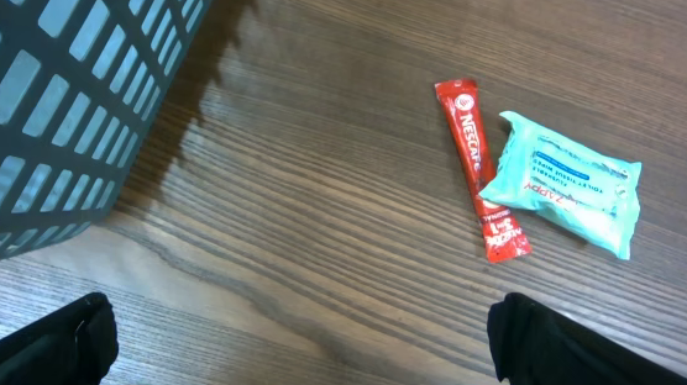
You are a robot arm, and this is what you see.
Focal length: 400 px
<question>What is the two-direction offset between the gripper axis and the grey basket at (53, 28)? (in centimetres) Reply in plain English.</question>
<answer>To center the grey basket at (53, 28) on the tool axis, the gripper moves 9.5 centimetres to the left and 5.5 centimetres up.</answer>
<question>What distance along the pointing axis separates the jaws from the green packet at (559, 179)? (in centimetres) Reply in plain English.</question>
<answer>Moving straight along its axis, the tool tip reaches the level of the green packet at (559, 179) after 20.2 centimetres.</answer>
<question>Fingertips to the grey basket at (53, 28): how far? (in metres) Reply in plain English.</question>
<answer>The distance from the fingertips to the grey basket at (53, 28) is 0.140 metres.</answer>
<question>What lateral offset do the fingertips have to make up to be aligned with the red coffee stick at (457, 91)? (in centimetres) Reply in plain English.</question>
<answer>The side offset from the fingertips to the red coffee stick at (457, 91) works out to 12.5 centimetres to the right.</answer>
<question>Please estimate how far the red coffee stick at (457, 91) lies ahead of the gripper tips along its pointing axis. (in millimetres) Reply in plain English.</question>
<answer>Along the gripper's pointing direction, the red coffee stick at (457, 91) lies ahead of the fingertips by 261 millimetres.</answer>
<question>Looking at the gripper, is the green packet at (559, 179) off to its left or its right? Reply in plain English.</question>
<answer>The lateral correction needed for the green packet at (559, 179) is to the right.</answer>
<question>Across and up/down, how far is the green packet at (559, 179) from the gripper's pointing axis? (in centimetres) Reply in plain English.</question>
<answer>Aligning the claw with the green packet at (559, 179) in the gripper's frame takes 19.2 centimetres to the right and 6.7 centimetres down.</answer>
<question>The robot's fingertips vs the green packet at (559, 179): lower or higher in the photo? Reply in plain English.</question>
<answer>The robot's fingertips are lower in the photo.</answer>
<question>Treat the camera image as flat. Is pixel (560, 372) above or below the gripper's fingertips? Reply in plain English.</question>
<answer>In the camera image, pixel (560, 372) is below the gripper's fingertips.</answer>
